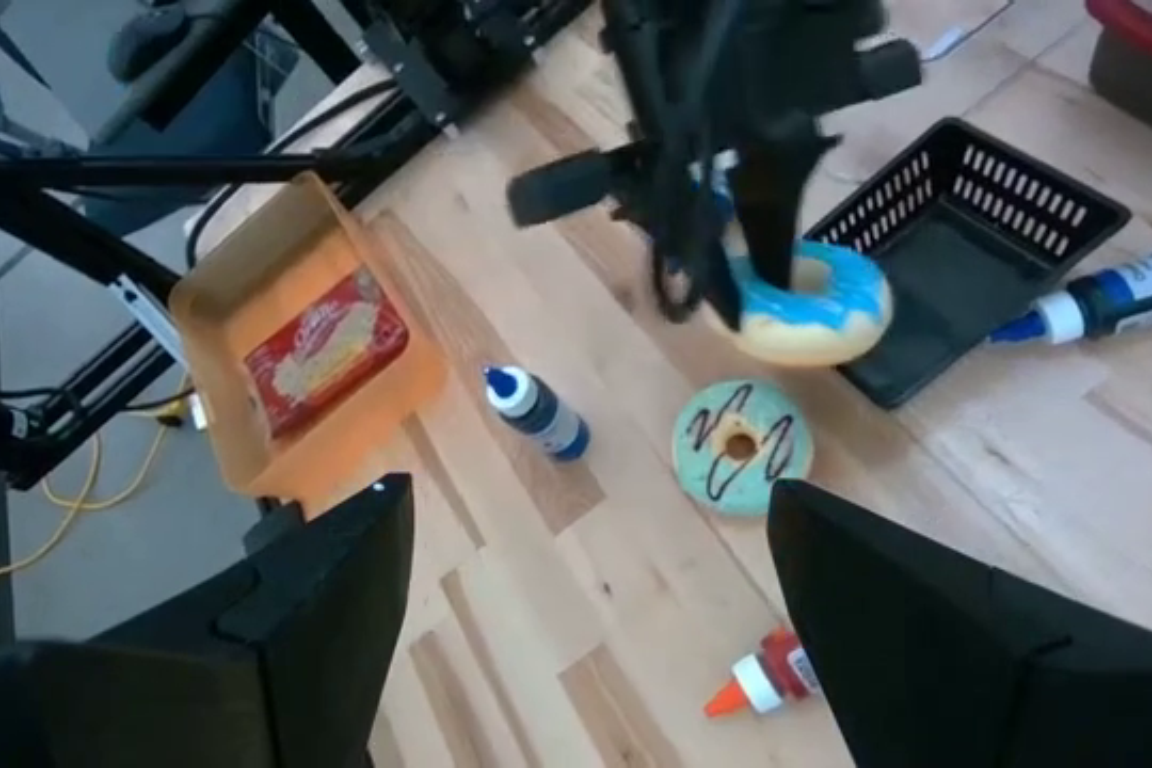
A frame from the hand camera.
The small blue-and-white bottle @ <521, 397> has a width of 31 millimetres.
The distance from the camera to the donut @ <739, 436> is 417 millimetres.
